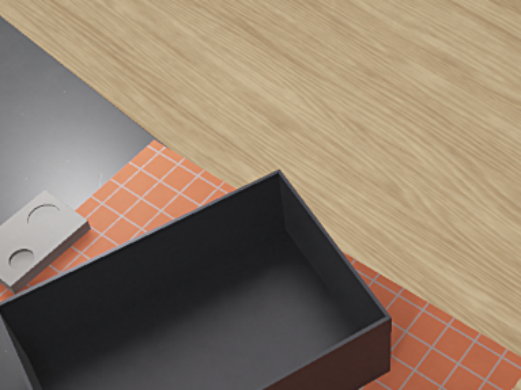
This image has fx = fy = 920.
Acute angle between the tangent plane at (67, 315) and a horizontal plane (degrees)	90
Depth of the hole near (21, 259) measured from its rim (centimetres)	0.6
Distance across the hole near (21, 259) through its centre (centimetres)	3.4
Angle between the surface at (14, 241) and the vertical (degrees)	90
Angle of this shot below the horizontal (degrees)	51
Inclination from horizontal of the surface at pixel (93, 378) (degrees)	0
